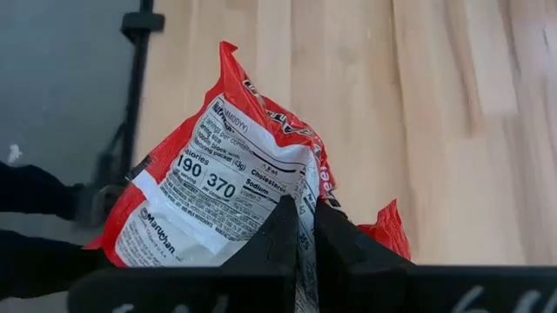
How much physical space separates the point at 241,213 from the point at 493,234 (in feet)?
1.012

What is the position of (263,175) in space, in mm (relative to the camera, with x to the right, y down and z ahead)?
(-6, 7, 122)

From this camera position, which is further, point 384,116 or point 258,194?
point 384,116

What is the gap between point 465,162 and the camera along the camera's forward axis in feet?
1.035

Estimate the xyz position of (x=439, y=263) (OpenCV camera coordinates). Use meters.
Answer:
(0.172, 0.110, 0.293)

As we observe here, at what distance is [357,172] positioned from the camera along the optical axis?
12.56 inches

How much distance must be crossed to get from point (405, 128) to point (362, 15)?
16.1 cm

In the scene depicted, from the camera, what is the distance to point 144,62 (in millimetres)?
368

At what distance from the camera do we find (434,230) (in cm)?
30.0

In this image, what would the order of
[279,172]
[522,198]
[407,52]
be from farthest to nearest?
[407,52], [522,198], [279,172]

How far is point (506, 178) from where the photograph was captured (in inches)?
12.16

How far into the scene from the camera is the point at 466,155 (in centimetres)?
31.7

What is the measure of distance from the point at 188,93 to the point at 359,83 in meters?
0.213

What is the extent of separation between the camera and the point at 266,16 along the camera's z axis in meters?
0.372

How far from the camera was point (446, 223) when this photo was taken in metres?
0.302

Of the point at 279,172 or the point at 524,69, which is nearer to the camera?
the point at 279,172

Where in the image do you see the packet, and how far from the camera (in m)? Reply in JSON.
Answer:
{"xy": [218, 196], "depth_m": 0.124}

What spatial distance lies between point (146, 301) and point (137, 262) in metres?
0.099
